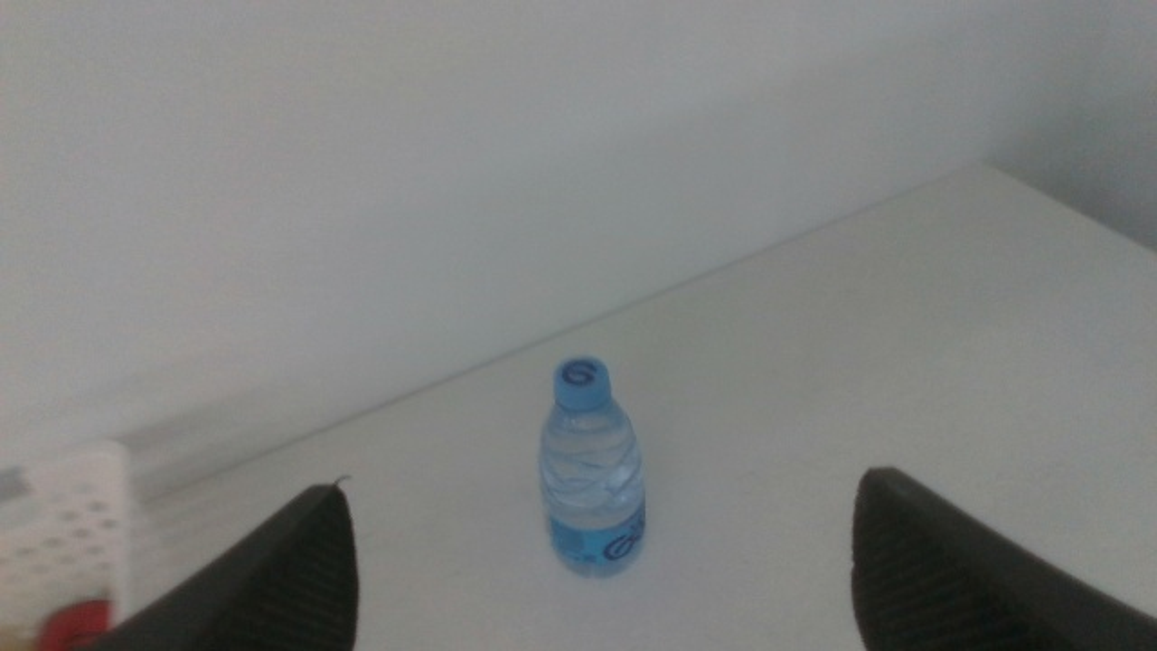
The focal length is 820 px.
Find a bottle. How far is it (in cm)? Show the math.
Position in the image: (588, 451)
Edge pixels: (539, 469), (640, 464)
Span in pixels = sqrt((640 - 539)**2 + (469 - 464)**2) = 101 px
True span ~ 6.0 cm
Distance = focal length * true span / span in pixels = 820 * 6.0 / 101 = 48.7 cm
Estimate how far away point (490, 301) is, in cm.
66.6
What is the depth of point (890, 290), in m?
0.721
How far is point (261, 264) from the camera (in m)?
0.552
